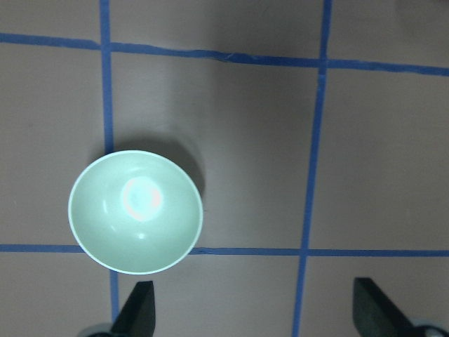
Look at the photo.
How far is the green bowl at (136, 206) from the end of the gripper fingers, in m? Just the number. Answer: 0.229
